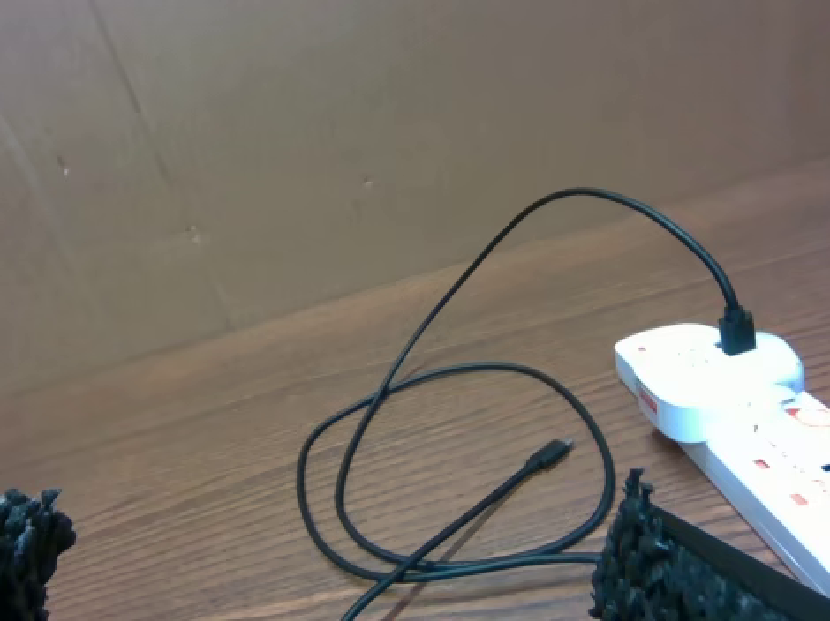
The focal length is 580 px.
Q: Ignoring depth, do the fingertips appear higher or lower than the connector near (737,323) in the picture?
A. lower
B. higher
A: A
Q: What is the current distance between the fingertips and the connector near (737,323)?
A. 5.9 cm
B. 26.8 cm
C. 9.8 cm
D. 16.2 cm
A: B
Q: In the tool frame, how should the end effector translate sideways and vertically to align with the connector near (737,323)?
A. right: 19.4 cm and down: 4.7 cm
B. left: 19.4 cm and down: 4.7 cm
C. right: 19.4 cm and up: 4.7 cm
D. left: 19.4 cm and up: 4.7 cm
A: A
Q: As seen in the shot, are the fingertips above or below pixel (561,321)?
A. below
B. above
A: A
